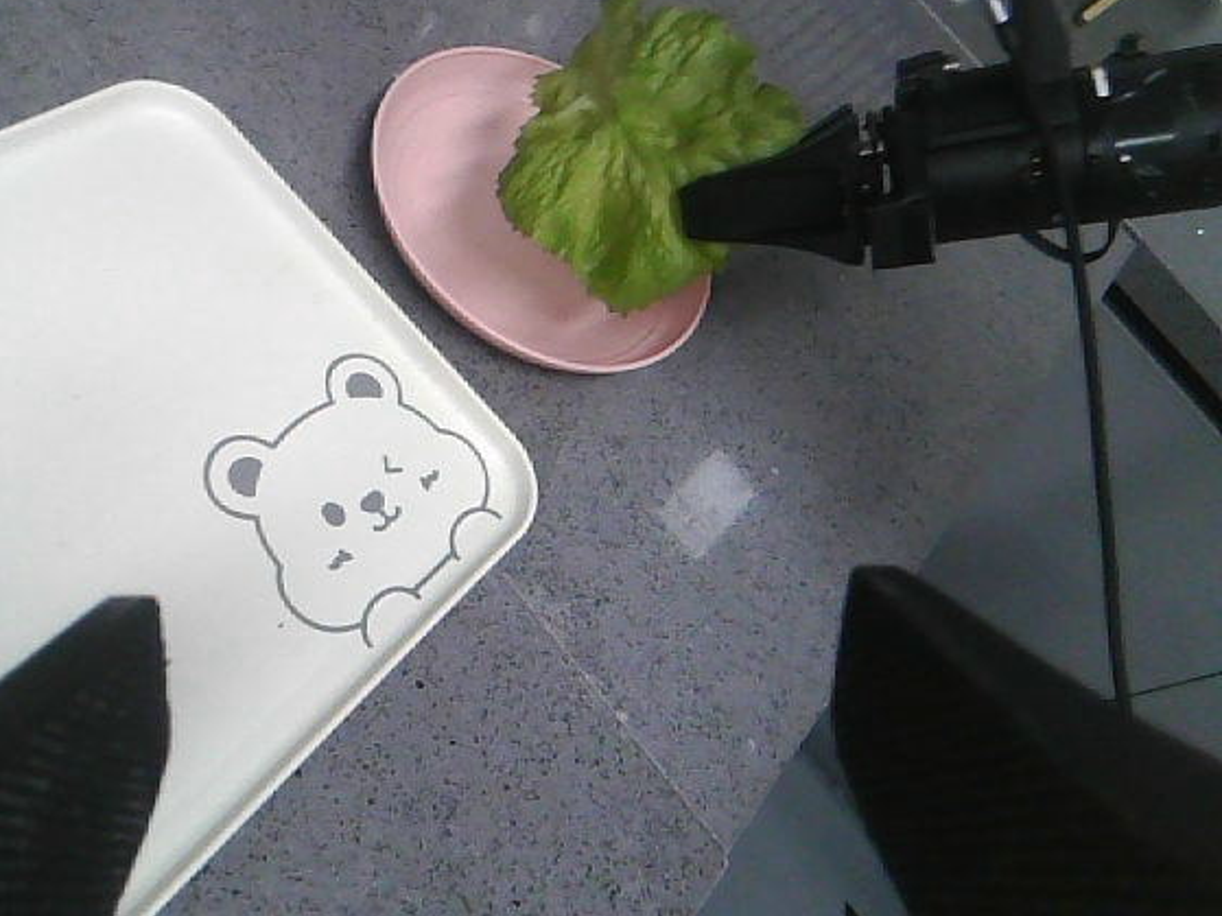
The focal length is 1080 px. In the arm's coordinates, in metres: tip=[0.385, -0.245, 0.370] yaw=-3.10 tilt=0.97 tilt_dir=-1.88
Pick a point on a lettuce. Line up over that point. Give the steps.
Lettuce: at (661, 103)
Going straight down, the gripper lands at: (59, 875)
Error right in the picture ~ 0.175 m
Error up in the picture ~ 0.304 m
Picture right, in the arm's axes = (cos(yaw), sin(yaw)) = (cos(-3.10), sin(-3.10)) = (-0.999, -0.042)
Picture up, in the arm's axes = (-sin(yaw), cos(yaw)) = (0.042, -0.999)
Move = error right * picture right + error up * picture up = 0.175 * (-0.999, -0.042) + 0.304 * (0.042, -0.999) = (-0.162, -0.311) m
Goal = tip + move = (0.385, -0.245) + (-0.162, -0.311) = (0.223, -0.556) m
Length of the move = sqrt((-0.162)**2 + (-0.311)**2) = 0.351 m
Lined up before moving (within 0.02 m)? 0.351 >= 0.02, so no
